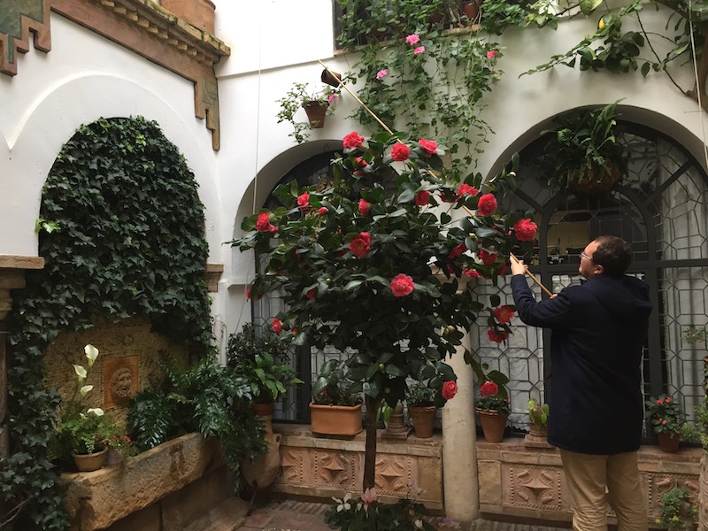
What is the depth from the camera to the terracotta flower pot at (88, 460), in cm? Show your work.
Opposite edges: (72, 456), (108, 449)
Actual size across the line of sight ~ 21.1 cm
Size in pixels = sqrt((108 - 72)**2 + (456 - 449)**2) = 37 px
Focal length ~ 550 px
Depth = focal length * actual size / size in pixels = 550 * 21.1 / 37 = 313.6 cm
